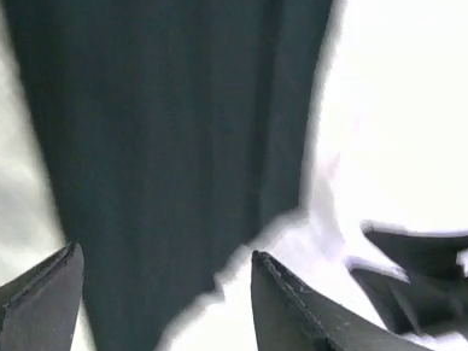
(1) What's the spacing between the jaw tips and the dark cloth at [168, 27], in m?
Solution: roughly 0.149 m
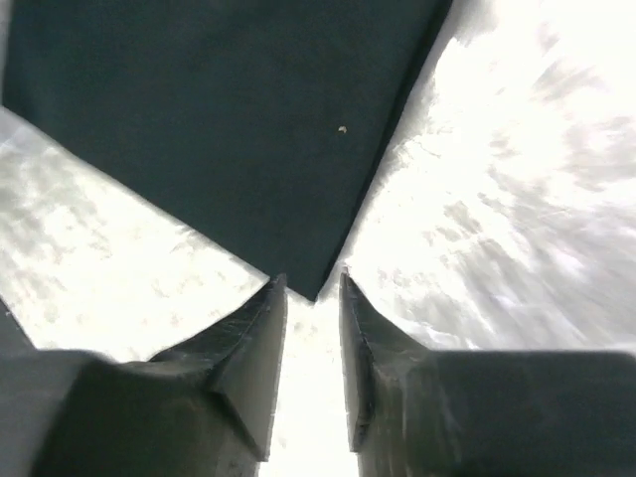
(2) What's the spacing between the jaw tips and the dark cloth at [245, 114], in m?
Solution: roughly 0.135 m
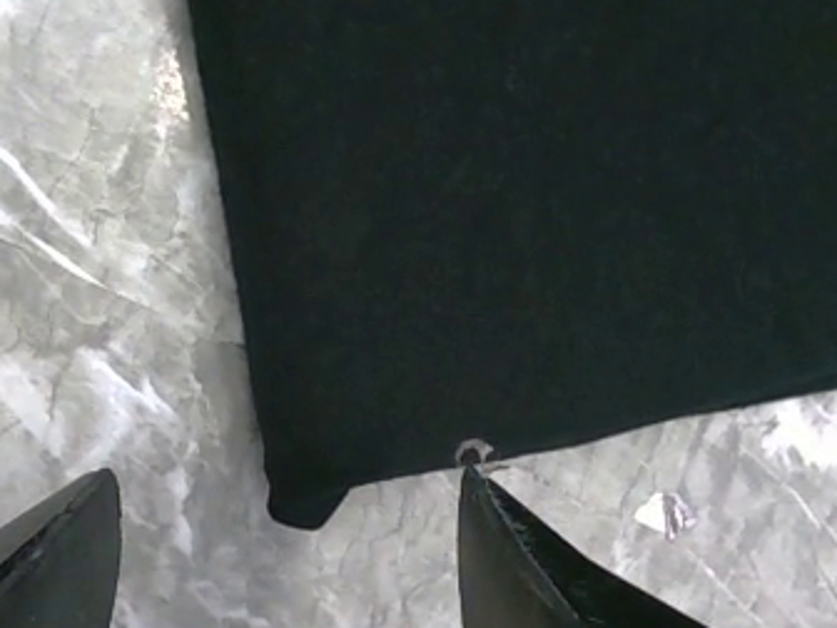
(3) What's the spacing between the jaw tips and the dark cloth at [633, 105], in m?
Solution: roughly 0.111 m
